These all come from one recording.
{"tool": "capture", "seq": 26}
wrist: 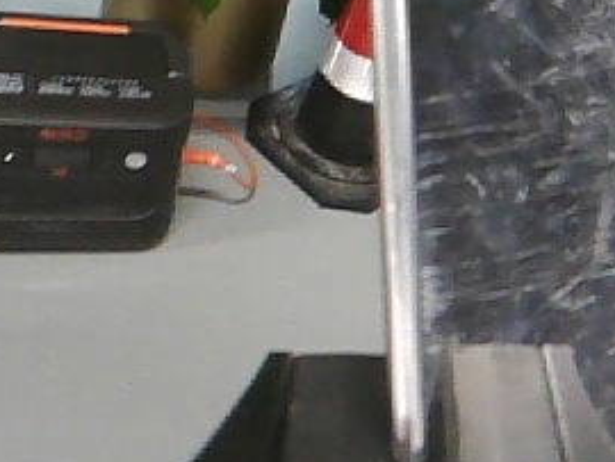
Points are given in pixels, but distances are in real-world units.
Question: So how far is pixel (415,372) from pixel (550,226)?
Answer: 67 mm

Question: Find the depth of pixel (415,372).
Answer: 103 mm

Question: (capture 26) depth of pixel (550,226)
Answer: 164 mm

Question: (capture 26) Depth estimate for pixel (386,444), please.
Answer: 97 mm

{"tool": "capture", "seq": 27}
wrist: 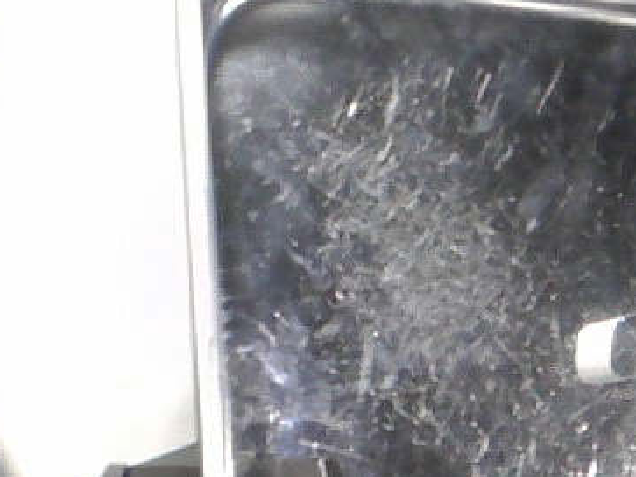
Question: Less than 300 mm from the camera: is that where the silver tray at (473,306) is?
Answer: Yes

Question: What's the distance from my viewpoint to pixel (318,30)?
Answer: 194 mm

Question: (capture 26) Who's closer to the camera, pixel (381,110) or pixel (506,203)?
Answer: Pixel (381,110)

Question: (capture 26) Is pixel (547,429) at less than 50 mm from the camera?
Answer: No

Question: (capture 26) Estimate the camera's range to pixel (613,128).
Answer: 170 mm

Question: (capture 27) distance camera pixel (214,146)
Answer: 182 mm

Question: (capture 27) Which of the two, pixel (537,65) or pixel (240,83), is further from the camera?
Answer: Pixel (537,65)

